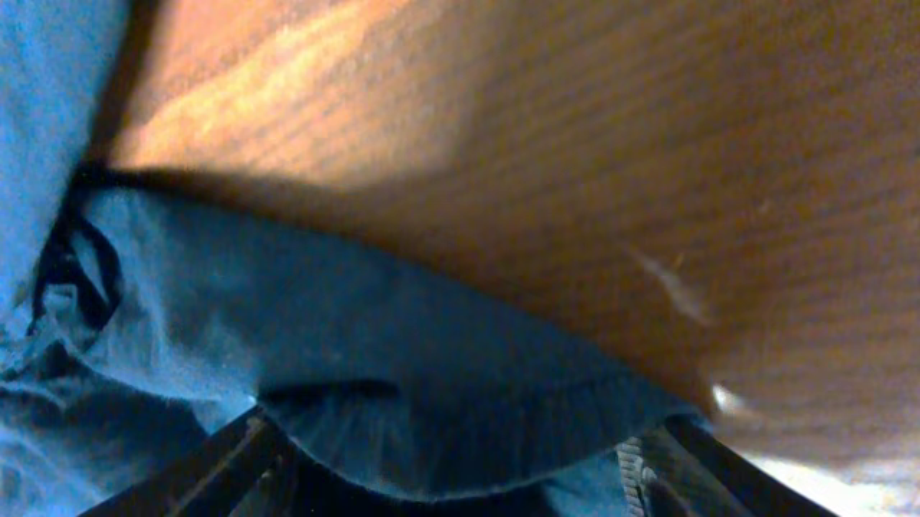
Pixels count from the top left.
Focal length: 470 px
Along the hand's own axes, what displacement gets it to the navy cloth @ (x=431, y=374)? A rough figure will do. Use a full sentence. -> In the tool frame, the navy cloth @ (x=431, y=374) is offset from the fingertips by 0 centimeters to the left, 1 centimeter up and 0 centimeters forward.
